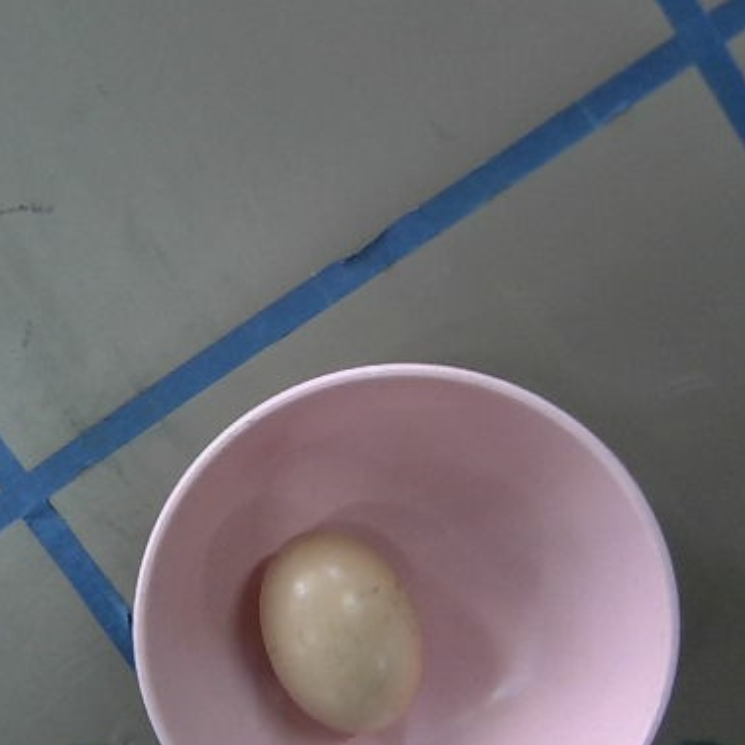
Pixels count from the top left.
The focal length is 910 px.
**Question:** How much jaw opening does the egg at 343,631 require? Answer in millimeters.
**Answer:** About 45 mm.

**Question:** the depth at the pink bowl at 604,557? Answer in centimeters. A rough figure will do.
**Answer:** About 24 cm.

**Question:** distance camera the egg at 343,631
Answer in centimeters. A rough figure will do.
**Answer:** 25 cm or so.

